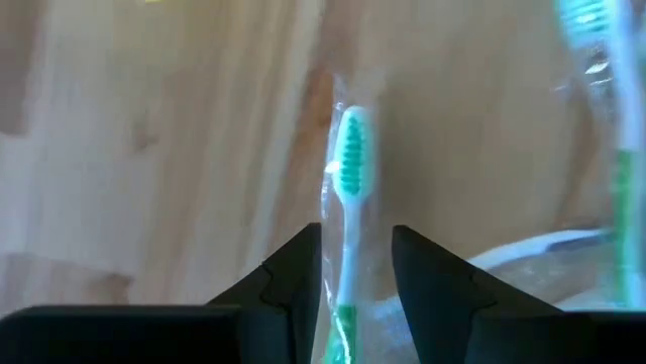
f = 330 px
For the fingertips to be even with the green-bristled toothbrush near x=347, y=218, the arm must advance 9 mm.
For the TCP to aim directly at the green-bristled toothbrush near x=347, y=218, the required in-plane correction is 2 mm left and 4 mm up.
